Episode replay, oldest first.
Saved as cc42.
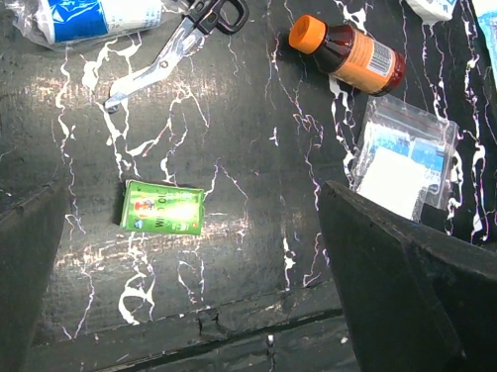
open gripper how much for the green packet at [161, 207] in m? For the green packet at [161, 207], the width is 0.035 meters.
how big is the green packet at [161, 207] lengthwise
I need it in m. Measured along its longest side, the green packet at [161, 207] is about 0.059 meters.
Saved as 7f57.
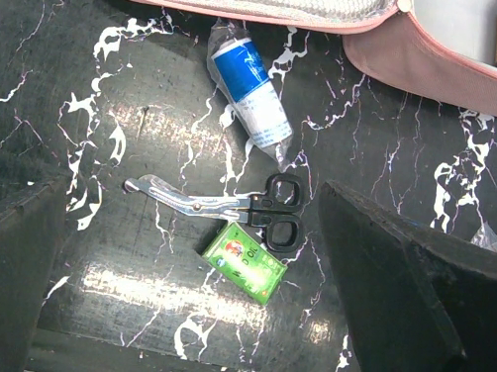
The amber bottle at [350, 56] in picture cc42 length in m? Lengthwise, the amber bottle at [350, 56] in picture cc42 comes in at around 0.105 meters.
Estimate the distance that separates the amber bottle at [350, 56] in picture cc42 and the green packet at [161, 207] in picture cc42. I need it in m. distance from the amber bottle at [350, 56] in picture cc42 to the green packet at [161, 207] in picture cc42 is roughly 0.195 meters
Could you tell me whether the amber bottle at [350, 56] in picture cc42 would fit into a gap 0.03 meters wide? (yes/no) no
